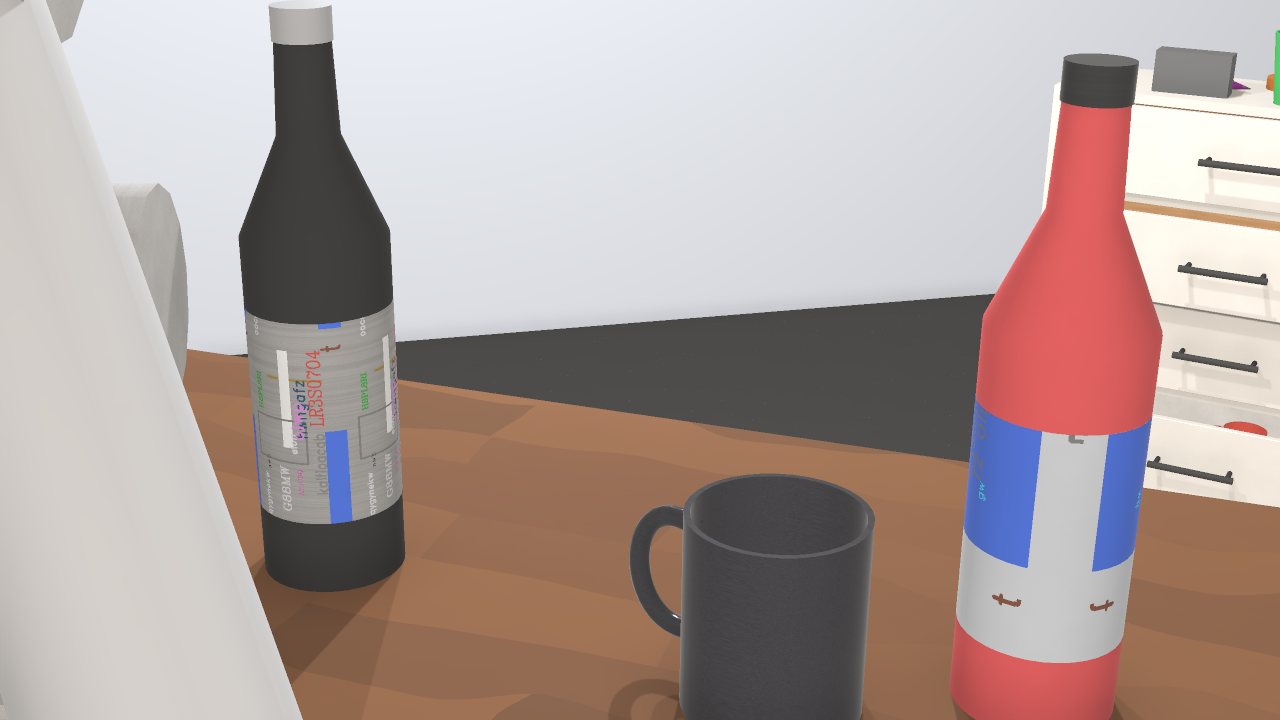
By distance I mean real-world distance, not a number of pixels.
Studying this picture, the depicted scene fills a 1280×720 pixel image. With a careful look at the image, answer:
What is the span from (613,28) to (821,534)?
2999 mm

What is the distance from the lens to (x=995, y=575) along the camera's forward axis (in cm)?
71.2

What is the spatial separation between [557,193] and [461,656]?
2997 mm

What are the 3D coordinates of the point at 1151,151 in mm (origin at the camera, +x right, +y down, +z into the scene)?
(804, -328, 2522)

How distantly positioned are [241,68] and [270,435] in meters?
2.79

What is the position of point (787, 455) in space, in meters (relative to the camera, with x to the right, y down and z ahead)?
(0.094, 0.061, 1.019)

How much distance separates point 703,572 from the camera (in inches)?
27.63

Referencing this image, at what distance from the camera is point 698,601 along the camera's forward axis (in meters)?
0.71

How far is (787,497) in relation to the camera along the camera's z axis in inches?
29.94

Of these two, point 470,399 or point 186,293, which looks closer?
point 186,293

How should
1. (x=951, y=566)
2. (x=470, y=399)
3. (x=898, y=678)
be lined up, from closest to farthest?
1. (x=898, y=678)
2. (x=951, y=566)
3. (x=470, y=399)

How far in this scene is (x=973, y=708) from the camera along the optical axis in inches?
29.18

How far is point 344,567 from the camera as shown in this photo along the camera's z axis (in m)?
0.84

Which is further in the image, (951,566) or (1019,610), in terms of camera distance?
(951,566)

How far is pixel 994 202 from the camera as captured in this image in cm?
404.7

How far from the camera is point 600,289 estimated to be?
384.8 centimetres

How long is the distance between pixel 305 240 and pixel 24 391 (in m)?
0.34
